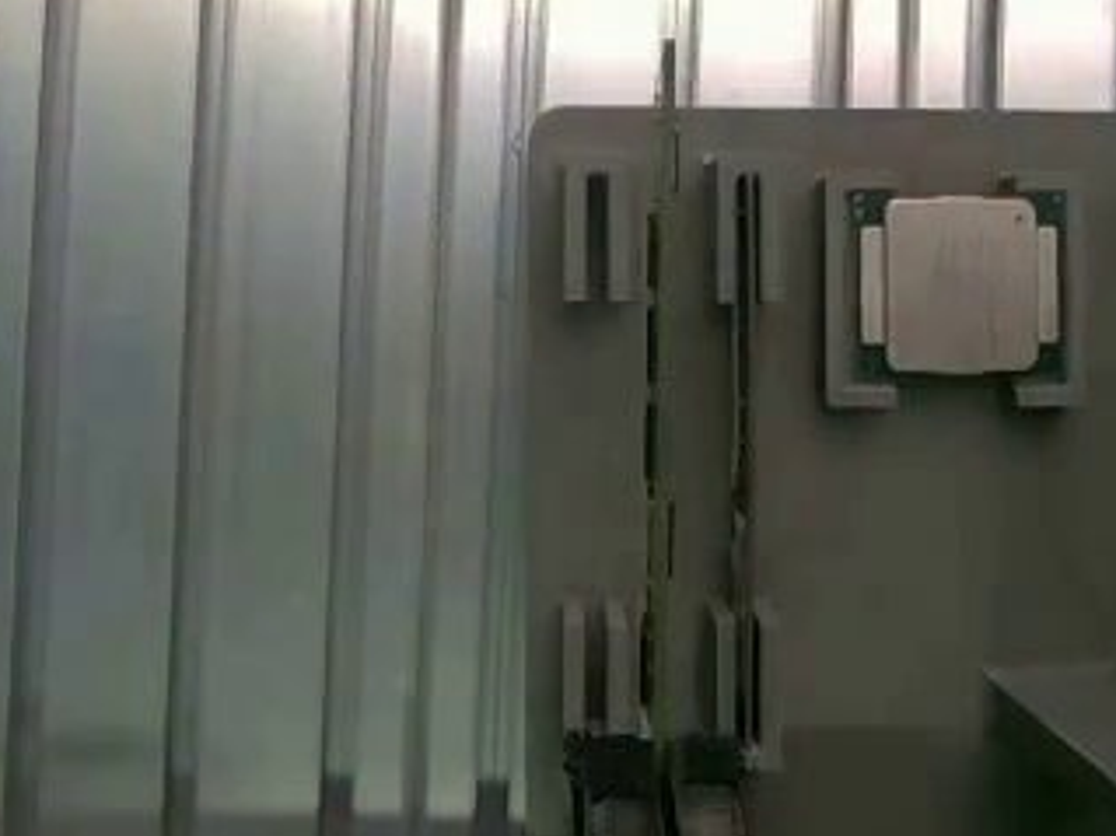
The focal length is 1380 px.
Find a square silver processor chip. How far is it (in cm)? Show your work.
Pixel: (960, 250)
Opposite edges: (961, 196), (966, 371)
Apparent size = √((966 - 961)² + (371 - 196)²) = 175 px
Physical size ≈ 4.3 cm
Distance = focal length · physical size / apparent size = 1380 · 4.3 / 175 = 33.9 cm
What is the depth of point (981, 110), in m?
0.36
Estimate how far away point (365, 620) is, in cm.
35.0
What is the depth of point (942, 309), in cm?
33.7
